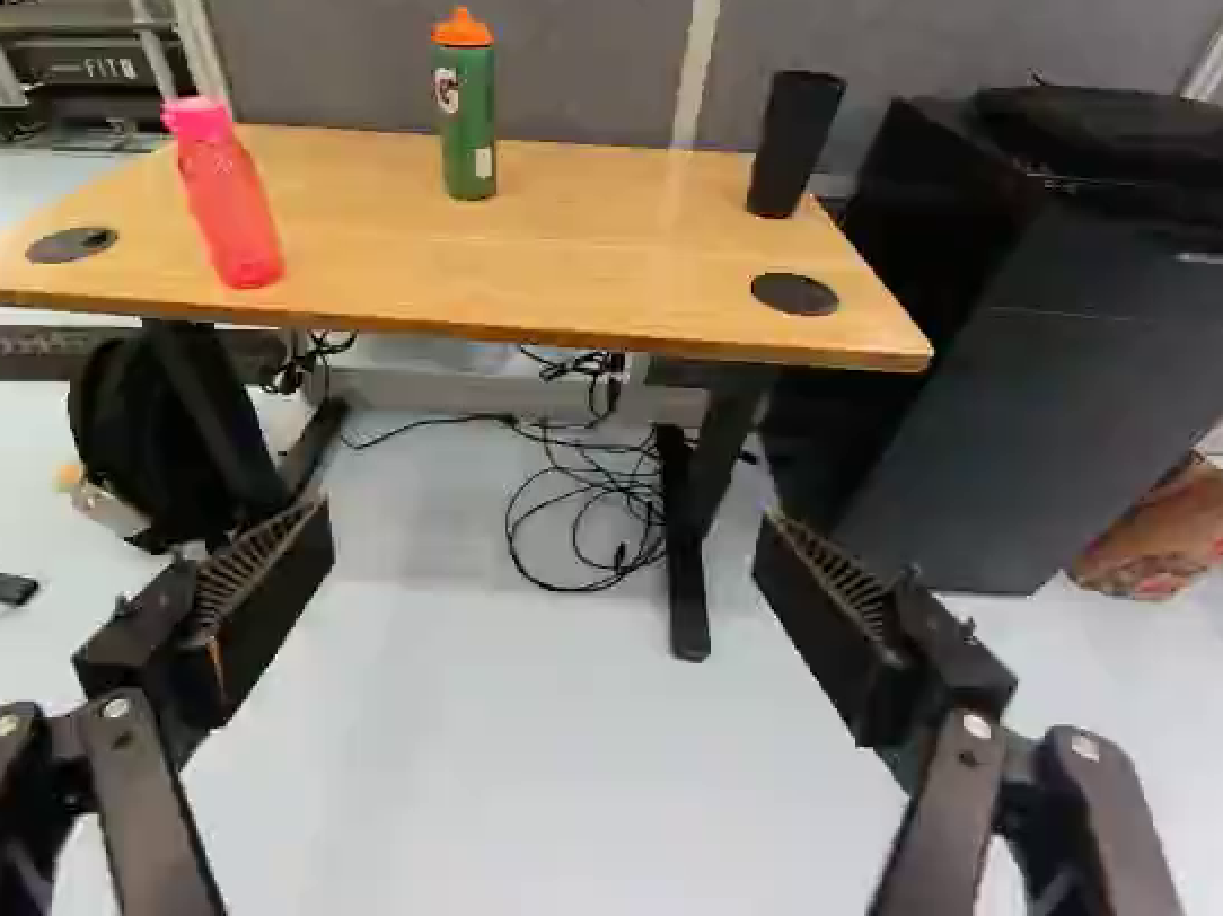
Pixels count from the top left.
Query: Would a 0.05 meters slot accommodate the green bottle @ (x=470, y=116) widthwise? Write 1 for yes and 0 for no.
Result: 0
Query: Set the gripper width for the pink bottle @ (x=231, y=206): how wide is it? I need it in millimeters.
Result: Something like 73 millimeters.
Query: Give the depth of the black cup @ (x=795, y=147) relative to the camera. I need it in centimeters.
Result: 69.6 centimeters from the camera.
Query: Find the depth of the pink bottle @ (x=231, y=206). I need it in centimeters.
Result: 53.3 centimeters from the camera.
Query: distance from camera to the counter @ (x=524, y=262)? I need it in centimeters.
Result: Approximately 64.0 centimeters.
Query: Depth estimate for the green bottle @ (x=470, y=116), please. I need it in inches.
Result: I'd say 27.7 inches.
